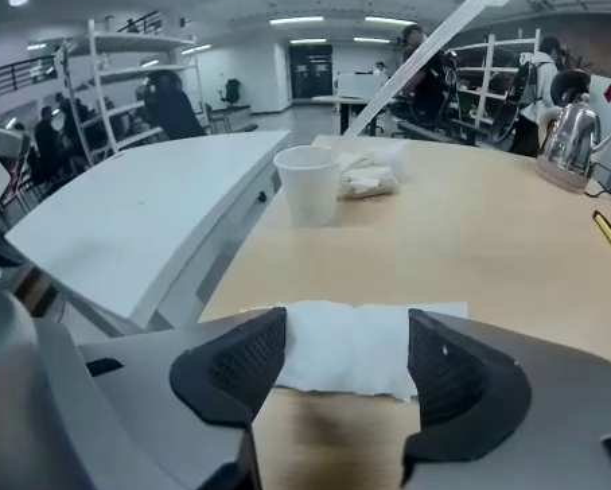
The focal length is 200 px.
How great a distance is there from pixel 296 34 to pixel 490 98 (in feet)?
16.587

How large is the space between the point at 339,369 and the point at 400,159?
0.265m

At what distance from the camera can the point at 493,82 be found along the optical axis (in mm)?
1706

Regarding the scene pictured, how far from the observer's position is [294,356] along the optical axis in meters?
0.130

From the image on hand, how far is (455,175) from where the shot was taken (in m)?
0.276

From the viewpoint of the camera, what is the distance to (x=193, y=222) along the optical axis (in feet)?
0.781

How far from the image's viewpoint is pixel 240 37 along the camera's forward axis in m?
3.825

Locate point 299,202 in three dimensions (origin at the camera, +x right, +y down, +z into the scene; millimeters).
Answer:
(-7, -44, 210)

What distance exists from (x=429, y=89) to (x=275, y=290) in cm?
223.5

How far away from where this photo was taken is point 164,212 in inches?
10.47

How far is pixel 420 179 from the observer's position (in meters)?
0.274

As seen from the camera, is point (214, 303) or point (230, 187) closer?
point (214, 303)

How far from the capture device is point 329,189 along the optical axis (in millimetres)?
201

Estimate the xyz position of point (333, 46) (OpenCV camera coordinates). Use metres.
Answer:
(0.521, -5.151, 3.799)

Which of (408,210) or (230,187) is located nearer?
(408,210)

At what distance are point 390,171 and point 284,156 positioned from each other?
142mm

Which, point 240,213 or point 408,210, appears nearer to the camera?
point 408,210
